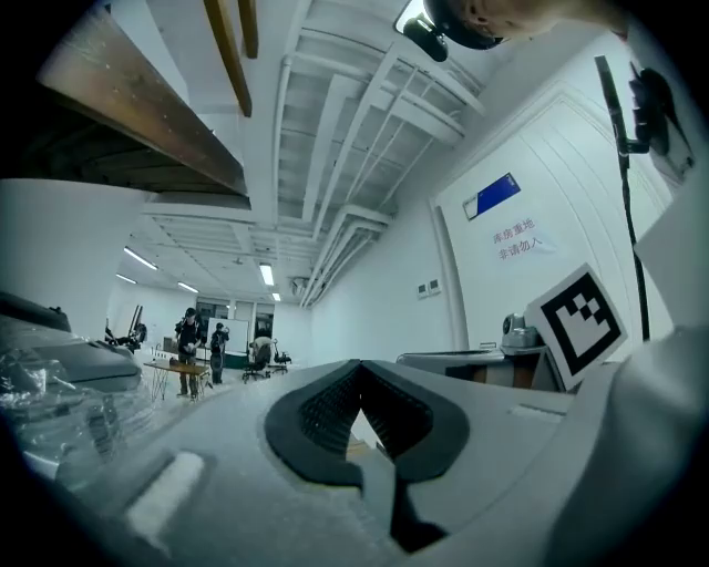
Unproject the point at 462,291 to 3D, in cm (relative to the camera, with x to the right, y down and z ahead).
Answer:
(50.9, 6.0, 71.8)

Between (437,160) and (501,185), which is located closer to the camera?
(501,185)

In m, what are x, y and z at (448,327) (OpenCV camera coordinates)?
(0.510, 0.266, 0.837)

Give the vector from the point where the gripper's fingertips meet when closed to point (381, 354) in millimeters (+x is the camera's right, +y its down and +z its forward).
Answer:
(218, 608, 1263)

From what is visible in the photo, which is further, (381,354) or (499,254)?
(381,354)

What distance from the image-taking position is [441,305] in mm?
906

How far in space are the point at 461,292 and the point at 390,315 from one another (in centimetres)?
66.1

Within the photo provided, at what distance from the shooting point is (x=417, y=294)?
1103 mm

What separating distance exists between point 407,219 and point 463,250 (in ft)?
2.204

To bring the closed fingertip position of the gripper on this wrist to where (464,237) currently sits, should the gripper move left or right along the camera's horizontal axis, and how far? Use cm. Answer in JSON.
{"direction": "right", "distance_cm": 53.4}

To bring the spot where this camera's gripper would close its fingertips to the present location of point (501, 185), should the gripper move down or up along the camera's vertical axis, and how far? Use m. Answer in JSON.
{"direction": "up", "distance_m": 0.482}

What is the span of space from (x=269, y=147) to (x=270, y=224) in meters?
0.838

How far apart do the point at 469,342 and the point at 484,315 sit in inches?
5.64

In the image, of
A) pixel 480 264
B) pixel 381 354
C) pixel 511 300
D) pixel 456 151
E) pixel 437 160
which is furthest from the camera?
pixel 381 354

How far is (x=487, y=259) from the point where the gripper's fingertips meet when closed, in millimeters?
779

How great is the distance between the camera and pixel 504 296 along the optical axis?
0.538 m

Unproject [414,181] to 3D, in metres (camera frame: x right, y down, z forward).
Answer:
(0.494, -0.823, 1.240)

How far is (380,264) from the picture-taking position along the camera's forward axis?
1607mm

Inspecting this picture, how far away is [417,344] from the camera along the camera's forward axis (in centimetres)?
103.1

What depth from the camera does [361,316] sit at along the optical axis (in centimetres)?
181.2

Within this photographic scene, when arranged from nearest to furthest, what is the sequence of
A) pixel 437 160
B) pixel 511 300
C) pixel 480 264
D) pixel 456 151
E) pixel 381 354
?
pixel 511 300 < pixel 480 264 < pixel 456 151 < pixel 437 160 < pixel 381 354

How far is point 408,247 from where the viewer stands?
4.112ft

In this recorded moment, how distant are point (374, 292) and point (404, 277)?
17.57 inches

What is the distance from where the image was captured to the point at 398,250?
1.369 m

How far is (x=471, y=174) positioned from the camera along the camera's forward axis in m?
0.700

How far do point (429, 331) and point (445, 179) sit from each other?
943mm
